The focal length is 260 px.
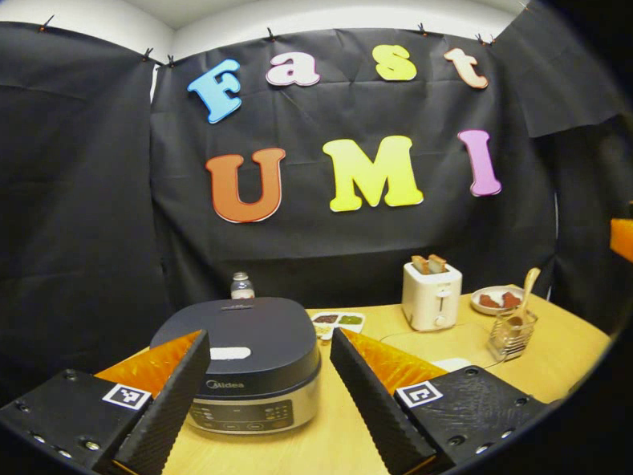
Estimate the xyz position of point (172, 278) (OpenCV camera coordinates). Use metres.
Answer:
(-0.585, 0.203, 0.917)

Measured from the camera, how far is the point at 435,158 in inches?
33.55

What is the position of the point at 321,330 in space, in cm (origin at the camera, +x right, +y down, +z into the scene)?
(1.9, 28.0, 63.5)

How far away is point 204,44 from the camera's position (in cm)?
109.9

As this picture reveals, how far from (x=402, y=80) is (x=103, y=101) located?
121.4 cm

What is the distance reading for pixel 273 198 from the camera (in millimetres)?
901

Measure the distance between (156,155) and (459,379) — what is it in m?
1.135

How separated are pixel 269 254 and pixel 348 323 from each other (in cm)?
40.5

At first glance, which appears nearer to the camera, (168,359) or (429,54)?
(168,359)

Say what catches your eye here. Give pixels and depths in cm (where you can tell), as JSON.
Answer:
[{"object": "divided dish", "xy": [338, 320], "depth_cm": 69.7}, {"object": "bottle", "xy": [242, 285], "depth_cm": 64.5}, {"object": "rice cooker", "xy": [246, 364], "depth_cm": 21.5}, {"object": "small plate", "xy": [495, 296]}]

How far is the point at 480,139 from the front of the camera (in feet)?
2.611

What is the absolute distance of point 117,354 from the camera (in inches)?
25.66

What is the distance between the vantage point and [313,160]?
35.21 inches

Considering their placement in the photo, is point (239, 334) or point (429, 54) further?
point (429, 54)

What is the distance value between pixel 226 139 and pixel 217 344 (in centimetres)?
89.4

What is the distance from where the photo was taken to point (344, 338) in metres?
0.135

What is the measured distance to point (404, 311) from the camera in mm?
702

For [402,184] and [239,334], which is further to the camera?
[402,184]
